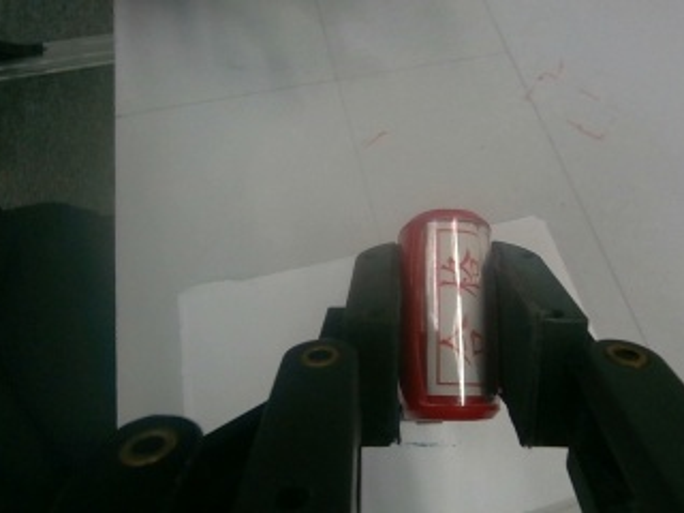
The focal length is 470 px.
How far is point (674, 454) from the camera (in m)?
0.051
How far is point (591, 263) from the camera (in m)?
0.196
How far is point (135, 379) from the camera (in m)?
0.168
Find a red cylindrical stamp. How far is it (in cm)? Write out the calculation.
Pixel: (443, 240)
Edges: (440, 210), (450, 419)
Span in pixels = sqrt((450 - 440)^2 + (419 - 210)^2) = 209 px
Real span ≈ 4.5 cm
Depth = focal length * real span / span in pixels = 470 * 4.5 / 209 = 10.1 cm
